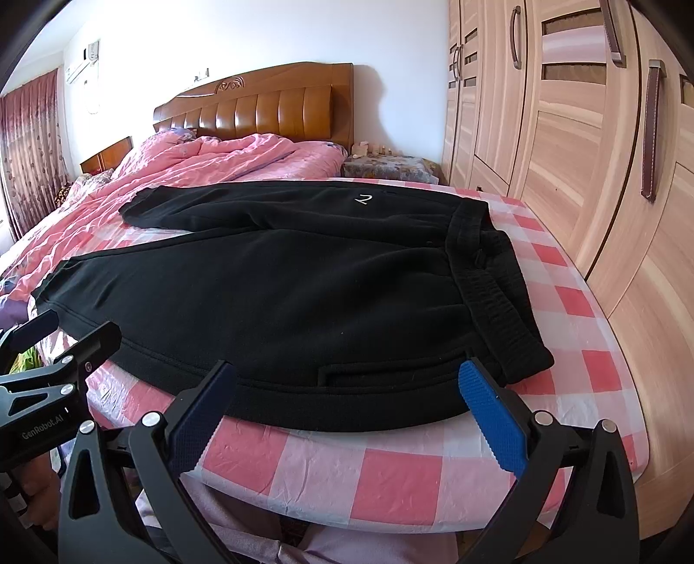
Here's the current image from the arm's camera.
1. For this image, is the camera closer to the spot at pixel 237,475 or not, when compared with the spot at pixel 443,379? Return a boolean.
True
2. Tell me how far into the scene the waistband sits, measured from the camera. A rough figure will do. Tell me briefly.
Maybe 27 cm.
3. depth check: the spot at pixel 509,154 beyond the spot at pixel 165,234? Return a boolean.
True
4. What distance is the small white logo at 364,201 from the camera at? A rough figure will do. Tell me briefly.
45 cm.
